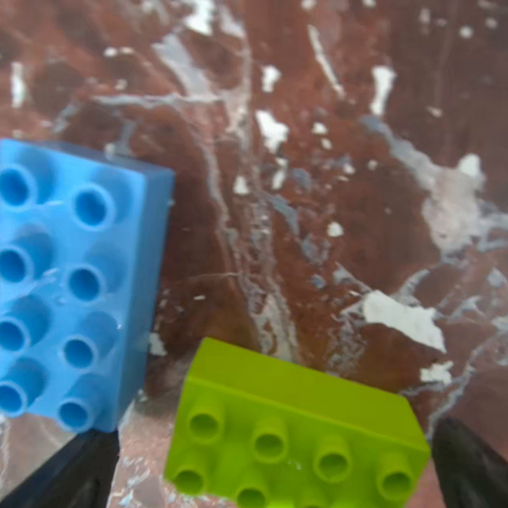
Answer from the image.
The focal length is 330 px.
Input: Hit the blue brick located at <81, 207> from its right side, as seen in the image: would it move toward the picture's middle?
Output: No
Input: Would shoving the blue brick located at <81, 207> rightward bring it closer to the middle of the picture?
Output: Yes
